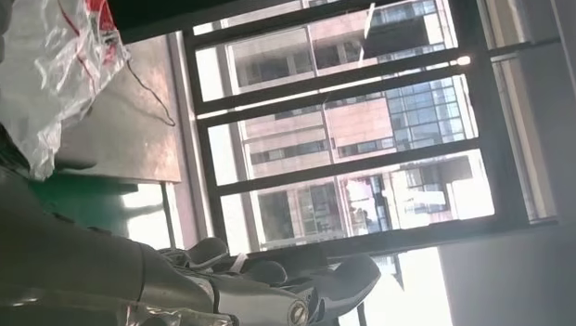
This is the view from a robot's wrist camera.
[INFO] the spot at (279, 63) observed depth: 130 in
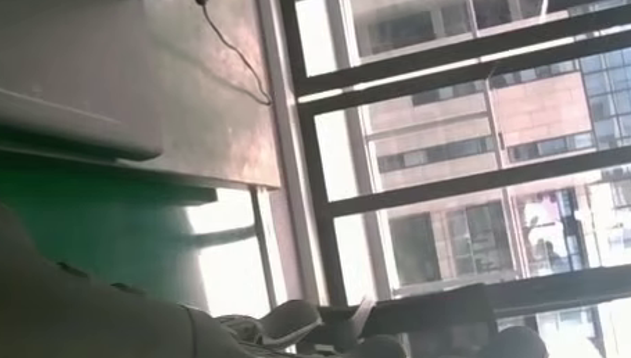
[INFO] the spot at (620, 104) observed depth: 110 in
